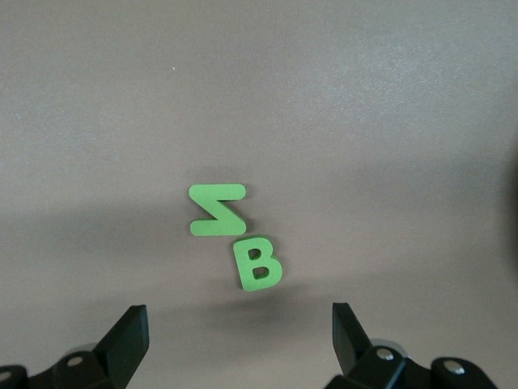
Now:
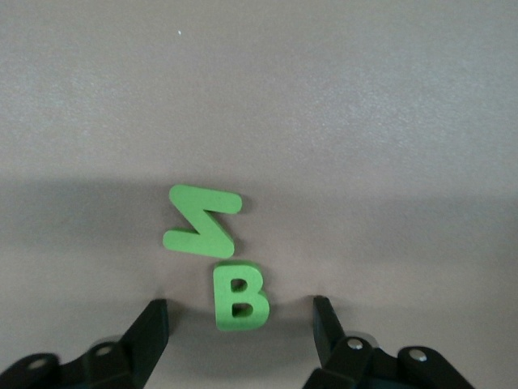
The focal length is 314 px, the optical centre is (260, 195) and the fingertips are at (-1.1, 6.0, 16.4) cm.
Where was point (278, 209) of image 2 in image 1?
[275, 190]
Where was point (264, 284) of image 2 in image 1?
[274, 250]
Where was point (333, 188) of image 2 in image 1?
[315, 166]
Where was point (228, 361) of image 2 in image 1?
[257, 315]
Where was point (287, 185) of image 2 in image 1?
[278, 170]
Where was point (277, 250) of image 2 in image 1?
[280, 222]
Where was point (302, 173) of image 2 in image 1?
[288, 158]
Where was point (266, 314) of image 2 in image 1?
[280, 273]
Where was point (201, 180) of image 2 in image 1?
[211, 178]
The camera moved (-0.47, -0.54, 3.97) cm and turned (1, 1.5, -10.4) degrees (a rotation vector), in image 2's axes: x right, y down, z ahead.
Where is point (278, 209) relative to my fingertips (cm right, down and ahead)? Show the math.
In image 1: (275, 190)
Lens distortion: small
Without the rotation = (275, 190) rotated by (-1, -1.5, 10.4) degrees = (267, 197)
Disparity in y = 197 - 209 = -12 px
Pixels from centre = 197 - 195 = 2 px
Depth = (focal length · move down - pixels from centre · move ahead) / disparity = (314 · (-0.54) - 2 · 3.97) / (-12) = (-169.56 - 7.94) / (-12) = -177.5 / (-12) = 14.8 cm
Right of the camera = (x - centre x) · depth / focal length = (278 - 260) · 14.8 / 314 = 0.8 cm
Down from the camera = (y - centre y) · depth / focal length = (209 - 195) · 14.8 / 314 = 0.7 cm
From the fingertips = (right, down, depth) - fingertips = (0.8, 0.7, 14.8) - (-1.1, 6.0, 16.4) = (1.9, -5.3, -1.6) cm
Would closing now pinch that exact spot? no
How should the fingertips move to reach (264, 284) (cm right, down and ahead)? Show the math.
In image 1: (274, 250)
Lens distortion: small
Without the rotation = (274, 250) rotated by (-1, -1.5, 10.4) degrees = (255, 256)
Disparity in y = 256 - 284 = -28 px
Pixels from centre = 256 - 195 = 61 px
Depth = (focal length · move down - pixels from centre · move ahead) / disparity = (314 · (-0.54) - 61 · 3.97) / (-28) = (-169.56 - 242.17) / (-28) = -411.73 / (-28) = 14.7 cm
Right of the camera = (x - centre x) · depth / focal length = (264 - 260) · 14.7 / 314 = 0.2 cm
Down from the camera = (y - centre y) · depth / focal length = (284 - 195) · 14.7 / 314 = 4.2 cm
From the fingertips = (right, down, depth) - fingertips = (0.2, 4.2, 14.7) - (-1.1, 6.0, 16.4) = (1.3, -1.8, -1.7) cm
Would closing now pinch that exact spot? no
